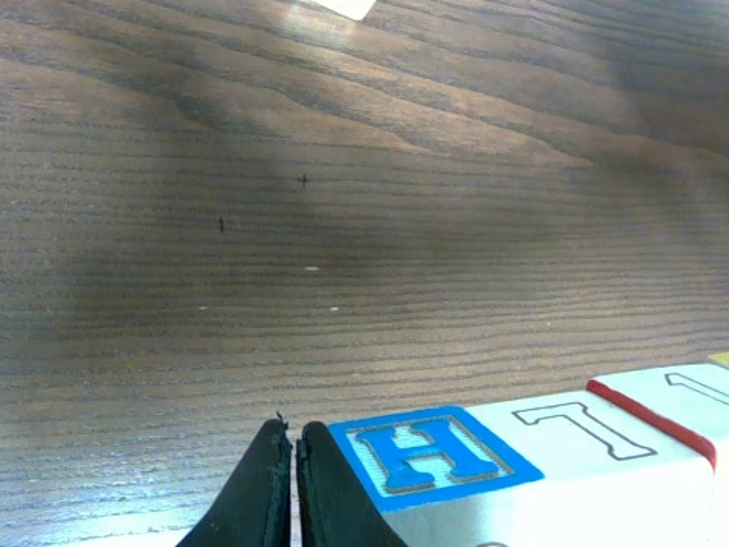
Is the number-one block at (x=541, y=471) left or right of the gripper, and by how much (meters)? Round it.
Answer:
0.04 m right or so.
